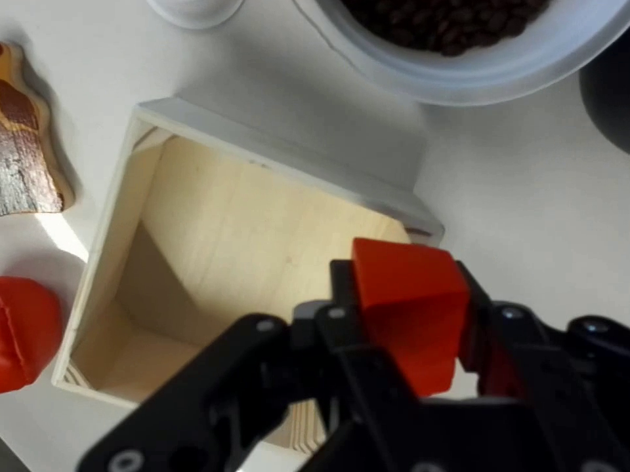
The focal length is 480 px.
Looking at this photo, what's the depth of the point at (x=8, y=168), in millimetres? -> 231
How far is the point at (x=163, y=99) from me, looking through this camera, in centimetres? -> 21.2
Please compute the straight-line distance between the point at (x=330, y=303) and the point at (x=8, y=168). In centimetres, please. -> 18.9
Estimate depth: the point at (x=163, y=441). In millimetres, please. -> 83
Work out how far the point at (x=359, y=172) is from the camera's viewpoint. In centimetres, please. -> 24.8
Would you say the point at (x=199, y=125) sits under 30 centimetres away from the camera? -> Yes
